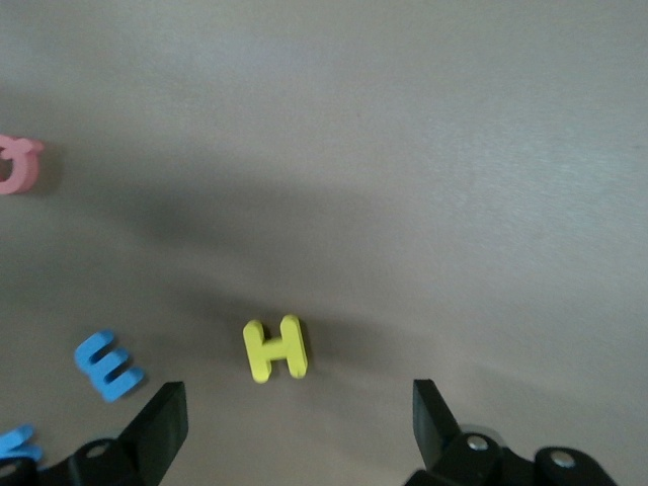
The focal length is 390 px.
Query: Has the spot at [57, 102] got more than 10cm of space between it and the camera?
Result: yep
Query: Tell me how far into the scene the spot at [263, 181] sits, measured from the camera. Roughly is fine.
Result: 20cm
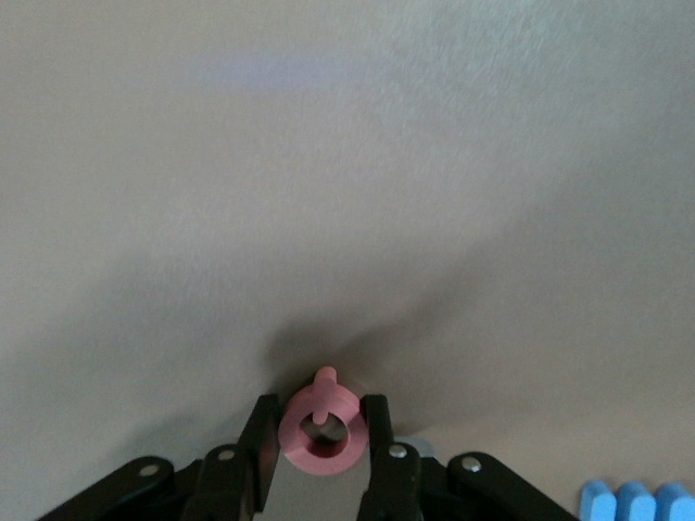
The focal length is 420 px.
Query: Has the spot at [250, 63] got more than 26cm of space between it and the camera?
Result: nope
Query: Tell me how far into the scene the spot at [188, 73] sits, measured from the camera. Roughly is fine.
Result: 14cm
